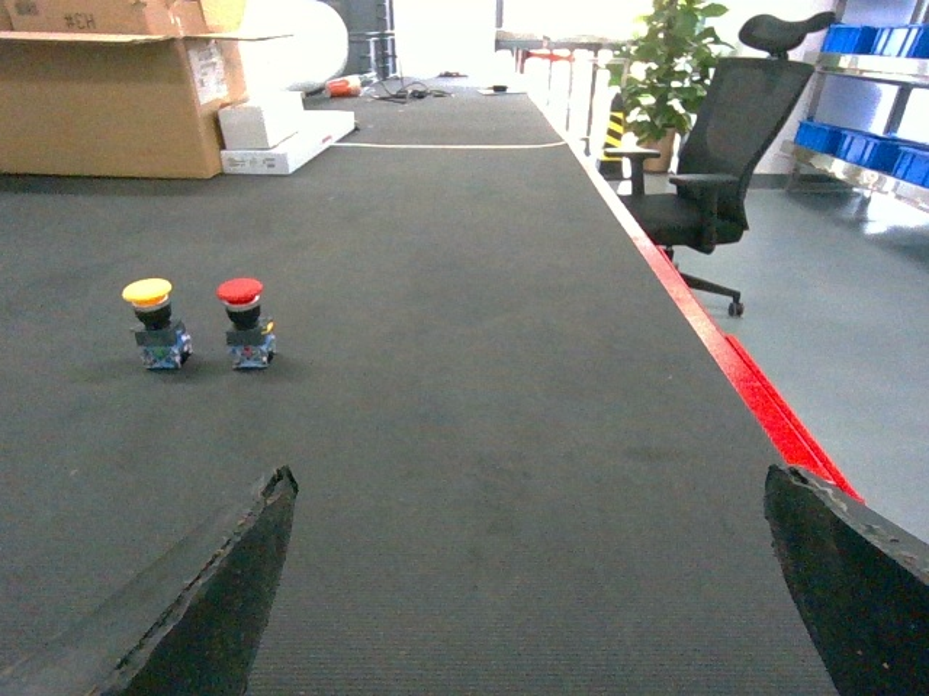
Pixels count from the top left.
the dark conveyor belt fingertip range = 34 cm
